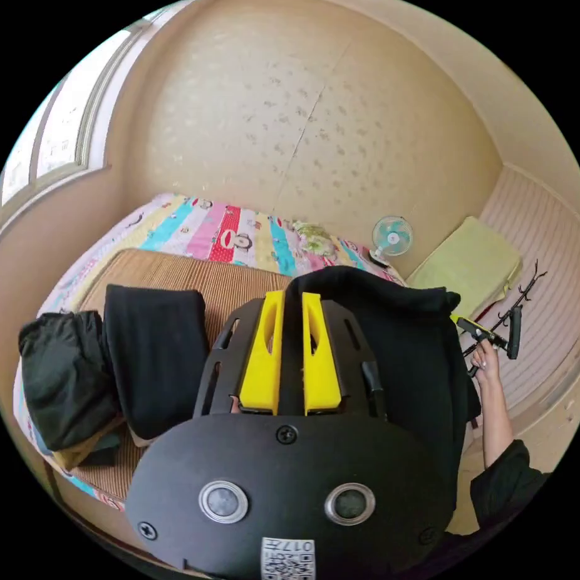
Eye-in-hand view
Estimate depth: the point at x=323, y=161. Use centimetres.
Close to 118.1 centimetres.
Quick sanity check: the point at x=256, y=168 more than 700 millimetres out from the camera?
yes
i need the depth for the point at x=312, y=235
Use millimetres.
Around 1287 millimetres.
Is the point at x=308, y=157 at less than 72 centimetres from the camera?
no
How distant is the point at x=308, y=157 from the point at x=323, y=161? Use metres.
About 0.125 metres apart.
